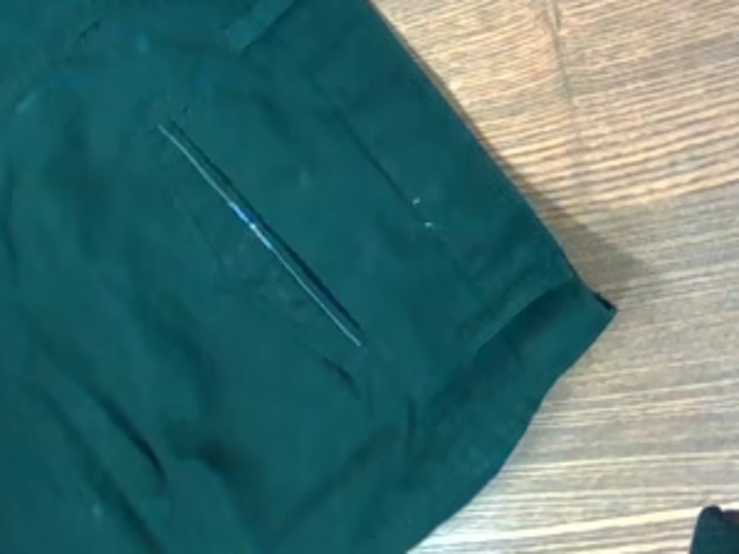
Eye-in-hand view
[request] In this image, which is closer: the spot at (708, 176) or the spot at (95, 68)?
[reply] The spot at (708, 176)
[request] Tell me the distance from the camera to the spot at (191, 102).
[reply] 34.3 centimeters
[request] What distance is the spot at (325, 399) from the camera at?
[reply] 34.9 centimeters
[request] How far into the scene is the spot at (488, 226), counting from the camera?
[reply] 31.8 centimeters
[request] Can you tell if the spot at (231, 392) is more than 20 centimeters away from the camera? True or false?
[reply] True
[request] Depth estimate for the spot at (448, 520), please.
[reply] 34.6 centimeters
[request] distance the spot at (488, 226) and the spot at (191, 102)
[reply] 13.8 centimeters
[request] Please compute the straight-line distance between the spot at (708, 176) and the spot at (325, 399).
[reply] 17.6 centimeters
